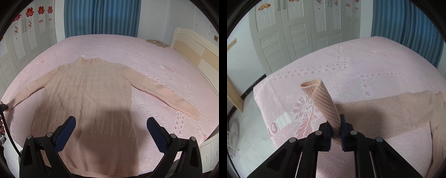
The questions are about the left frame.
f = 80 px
What depth does the camera see the flat box at pixel (157, 42) at (inches)?
45.4 inches
Work out how far the pink bedspread at pixel (109, 45) is from the camera's viewpoint. Use inches.
28.3 inches
What's the z-distance of pixel (148, 28) from the camera (inches)?
60.6 inches
i need the depth for the peach knitted sweater at pixel (90, 98)
Use inches.
10.5 inches
Note to self: check how much farther pixel (108, 58) is from the camera than pixel (71, 157). Use inches.
13.9 inches
Estimate the distance that separates pixel (108, 58) and the pink bedspread at pixel (109, 45). Use inches.
13.1 inches
